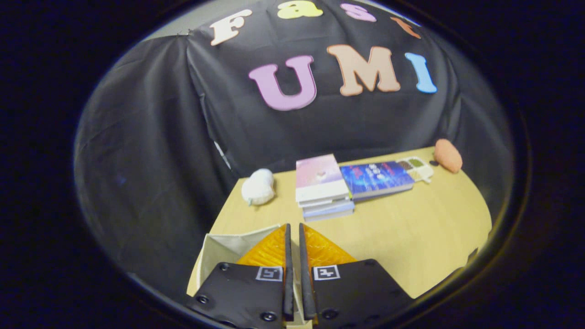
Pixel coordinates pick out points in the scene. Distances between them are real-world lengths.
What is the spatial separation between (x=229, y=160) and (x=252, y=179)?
16.24 inches

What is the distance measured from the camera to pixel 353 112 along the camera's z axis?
67.0 centimetres

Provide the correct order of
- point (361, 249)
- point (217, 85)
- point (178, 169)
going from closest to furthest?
point (361, 249), point (178, 169), point (217, 85)

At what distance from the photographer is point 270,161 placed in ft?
3.00

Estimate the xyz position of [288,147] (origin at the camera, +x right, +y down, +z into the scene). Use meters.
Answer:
(-0.056, -0.152, 0.851)

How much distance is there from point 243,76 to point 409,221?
99.4cm

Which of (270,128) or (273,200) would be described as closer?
(273,200)

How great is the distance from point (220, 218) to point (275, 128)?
584 millimetres

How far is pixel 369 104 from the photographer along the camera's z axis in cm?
62.4

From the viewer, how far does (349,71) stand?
52.2 centimetres

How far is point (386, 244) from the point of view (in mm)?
311

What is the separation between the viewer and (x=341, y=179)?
462 millimetres

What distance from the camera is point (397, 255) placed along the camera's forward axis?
269 millimetres

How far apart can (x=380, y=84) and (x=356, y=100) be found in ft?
0.55

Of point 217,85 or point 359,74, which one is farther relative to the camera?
point 217,85

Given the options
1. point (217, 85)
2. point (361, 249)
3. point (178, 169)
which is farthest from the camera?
point (217, 85)

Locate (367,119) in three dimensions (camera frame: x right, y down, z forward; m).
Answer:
(0.364, -0.307, 0.679)

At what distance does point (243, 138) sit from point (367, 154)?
0.73 meters

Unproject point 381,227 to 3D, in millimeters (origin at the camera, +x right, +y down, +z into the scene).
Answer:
(245, 192, 360)

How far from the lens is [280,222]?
0.48 metres

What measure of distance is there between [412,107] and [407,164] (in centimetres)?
39.2

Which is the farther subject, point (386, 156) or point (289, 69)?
point (386, 156)

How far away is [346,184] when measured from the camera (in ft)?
1.42
